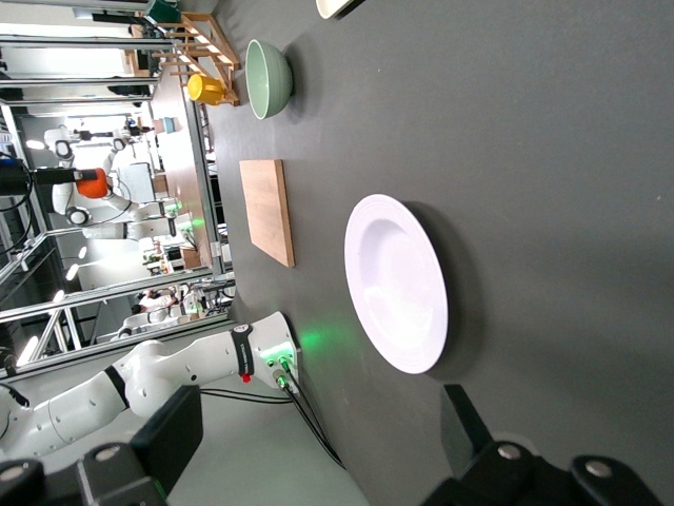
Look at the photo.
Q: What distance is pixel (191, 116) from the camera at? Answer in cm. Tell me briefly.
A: I'd say 206.1 centimetres.
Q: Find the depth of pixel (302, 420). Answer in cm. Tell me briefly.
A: 103.4 centimetres, roughly.
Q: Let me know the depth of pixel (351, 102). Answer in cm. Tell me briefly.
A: 55.9 centimetres or so.
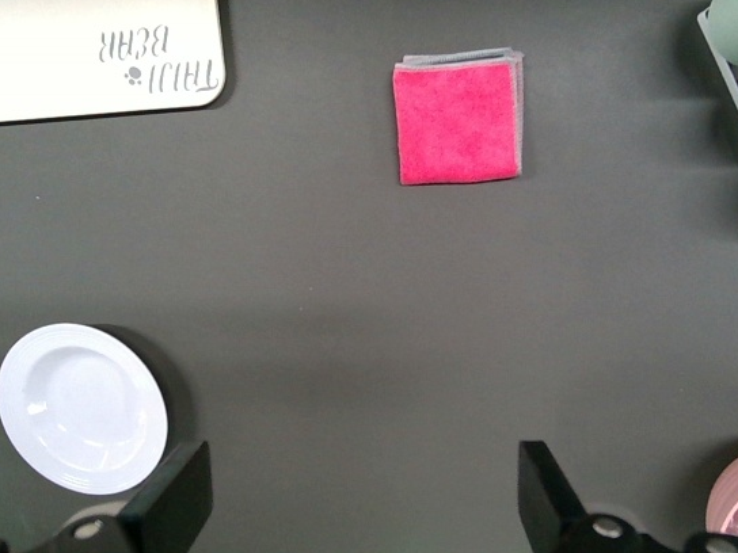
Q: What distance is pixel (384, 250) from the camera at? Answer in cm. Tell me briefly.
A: I'd say 56.2 centimetres.
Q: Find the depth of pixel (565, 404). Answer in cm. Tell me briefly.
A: 56.1 centimetres, roughly.
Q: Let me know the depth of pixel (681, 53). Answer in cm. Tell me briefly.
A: 47.0 centimetres or so.
